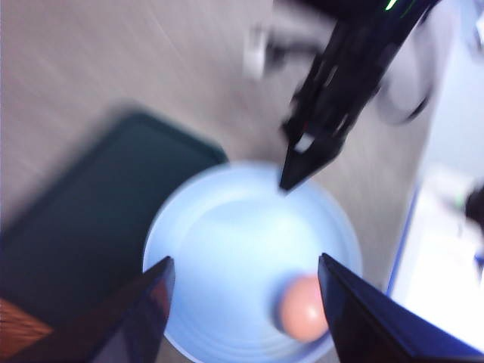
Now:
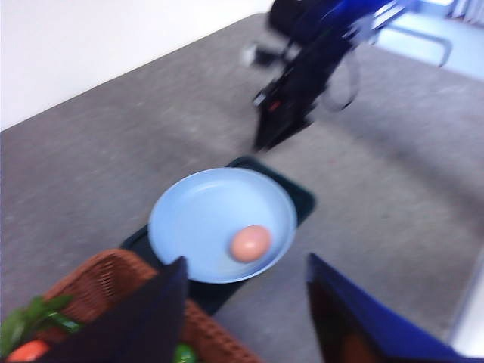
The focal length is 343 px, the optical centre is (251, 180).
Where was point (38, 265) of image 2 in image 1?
out of view
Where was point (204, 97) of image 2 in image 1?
[74, 39]
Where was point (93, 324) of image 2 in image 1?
on the gripper
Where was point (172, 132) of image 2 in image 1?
[31, 90]
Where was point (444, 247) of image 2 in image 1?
[372, 197]
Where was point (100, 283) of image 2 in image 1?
out of view
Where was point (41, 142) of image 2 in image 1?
out of view
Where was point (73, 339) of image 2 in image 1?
on the gripper
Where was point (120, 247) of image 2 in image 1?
out of view
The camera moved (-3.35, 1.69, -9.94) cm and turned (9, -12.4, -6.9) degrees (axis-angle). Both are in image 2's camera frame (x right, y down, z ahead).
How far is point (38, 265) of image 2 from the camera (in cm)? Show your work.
Same point in image 1: out of view, so can't triangulate
Depth by eye ≈ 46.6 cm
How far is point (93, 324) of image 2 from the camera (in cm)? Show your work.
Same point in image 1: it moves with the camera, so can't triangulate
Depth by eye ≈ 7.9 cm
